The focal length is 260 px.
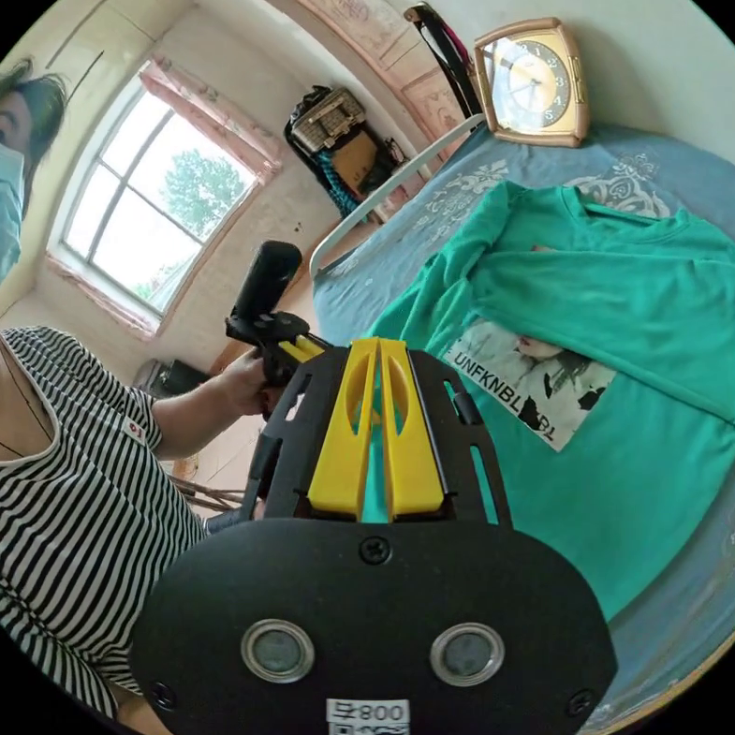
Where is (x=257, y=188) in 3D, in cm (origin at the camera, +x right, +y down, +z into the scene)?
(-109.5, -172.7, 205.9)

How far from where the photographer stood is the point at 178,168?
178.0 centimetres

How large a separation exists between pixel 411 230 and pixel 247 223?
2380 millimetres

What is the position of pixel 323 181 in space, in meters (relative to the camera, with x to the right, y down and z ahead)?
(-0.369, -1.497, 1.767)

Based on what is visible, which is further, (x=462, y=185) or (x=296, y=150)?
(x=296, y=150)

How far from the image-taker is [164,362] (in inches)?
114.22

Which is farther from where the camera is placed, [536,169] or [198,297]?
[198,297]

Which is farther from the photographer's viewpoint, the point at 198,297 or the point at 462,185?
the point at 198,297

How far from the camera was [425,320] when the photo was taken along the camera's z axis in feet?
1.434

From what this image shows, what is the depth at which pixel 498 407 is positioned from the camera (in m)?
0.298

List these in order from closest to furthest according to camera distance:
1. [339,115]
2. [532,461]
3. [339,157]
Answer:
[532,461] → [339,115] → [339,157]

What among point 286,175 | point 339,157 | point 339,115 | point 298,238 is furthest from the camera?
point 298,238

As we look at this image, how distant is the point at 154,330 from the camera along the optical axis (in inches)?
103.85

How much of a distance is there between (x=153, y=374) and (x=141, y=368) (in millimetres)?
360

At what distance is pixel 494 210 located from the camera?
381mm

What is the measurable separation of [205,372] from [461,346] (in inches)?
145.81

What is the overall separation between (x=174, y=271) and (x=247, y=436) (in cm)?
229.5

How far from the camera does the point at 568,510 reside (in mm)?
195

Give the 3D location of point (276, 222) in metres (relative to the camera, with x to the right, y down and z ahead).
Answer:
(-0.949, -1.474, 2.337)

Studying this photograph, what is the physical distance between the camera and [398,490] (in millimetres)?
63

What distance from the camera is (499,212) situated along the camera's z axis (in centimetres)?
38.3

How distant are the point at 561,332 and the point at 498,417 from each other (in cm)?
13.4

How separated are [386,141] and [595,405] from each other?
2191mm
